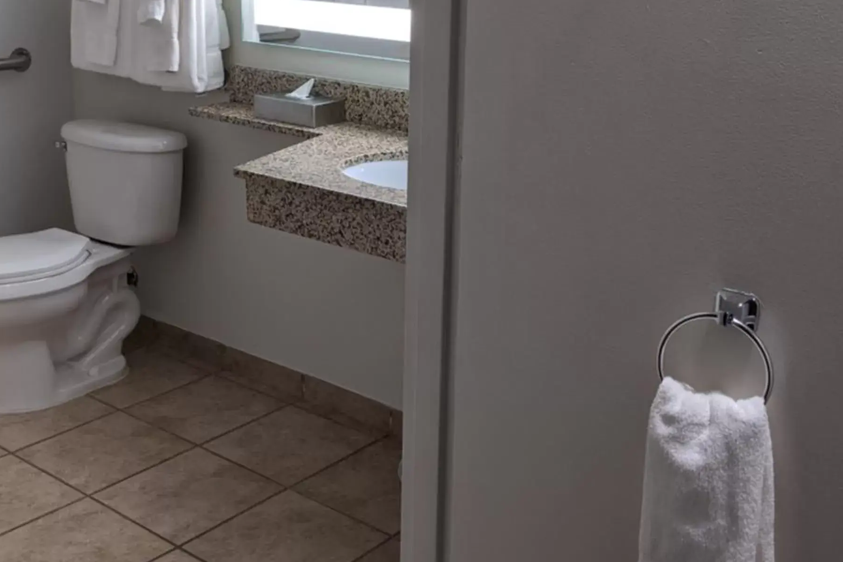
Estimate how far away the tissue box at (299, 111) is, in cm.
282.2
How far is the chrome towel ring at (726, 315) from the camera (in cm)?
143.1
